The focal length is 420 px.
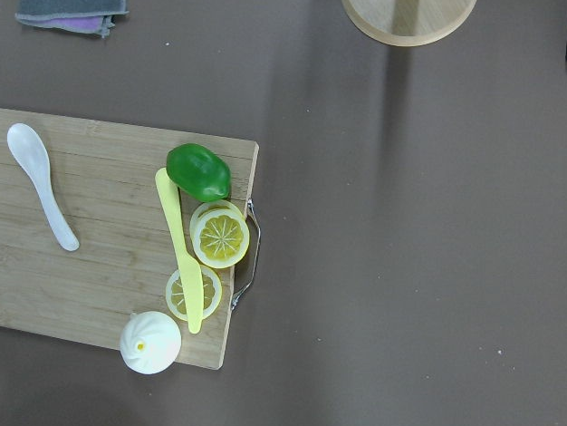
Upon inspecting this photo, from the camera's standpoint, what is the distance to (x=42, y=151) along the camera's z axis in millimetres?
451

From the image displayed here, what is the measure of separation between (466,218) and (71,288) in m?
0.419

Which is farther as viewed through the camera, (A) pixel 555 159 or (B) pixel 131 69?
(B) pixel 131 69

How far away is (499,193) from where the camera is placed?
1.395 feet

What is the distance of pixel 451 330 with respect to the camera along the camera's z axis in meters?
0.416

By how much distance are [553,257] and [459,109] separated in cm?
17.6

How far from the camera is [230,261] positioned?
0.414 meters

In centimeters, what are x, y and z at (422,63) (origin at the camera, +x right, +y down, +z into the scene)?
(14.9, -15.9, 44.8)

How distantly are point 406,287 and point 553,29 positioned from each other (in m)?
0.313

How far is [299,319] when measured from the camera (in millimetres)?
432

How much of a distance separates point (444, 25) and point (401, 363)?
35.1 cm

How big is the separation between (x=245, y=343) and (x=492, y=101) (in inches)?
14.12

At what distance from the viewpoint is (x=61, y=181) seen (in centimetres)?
45.9

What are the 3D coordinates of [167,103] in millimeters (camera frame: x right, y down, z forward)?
(-131, -123, 472)

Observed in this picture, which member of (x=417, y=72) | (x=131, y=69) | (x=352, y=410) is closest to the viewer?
(x=352, y=410)

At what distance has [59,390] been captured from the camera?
449 mm

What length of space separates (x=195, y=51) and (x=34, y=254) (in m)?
0.285

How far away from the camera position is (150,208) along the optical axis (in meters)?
0.445

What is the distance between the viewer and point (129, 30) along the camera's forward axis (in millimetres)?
488

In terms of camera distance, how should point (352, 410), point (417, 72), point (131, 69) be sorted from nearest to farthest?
1. point (352, 410)
2. point (417, 72)
3. point (131, 69)

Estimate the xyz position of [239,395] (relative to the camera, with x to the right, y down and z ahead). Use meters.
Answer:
(-0.045, 0.187, 0.430)

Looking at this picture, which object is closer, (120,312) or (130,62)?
(120,312)

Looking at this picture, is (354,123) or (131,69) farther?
(131,69)
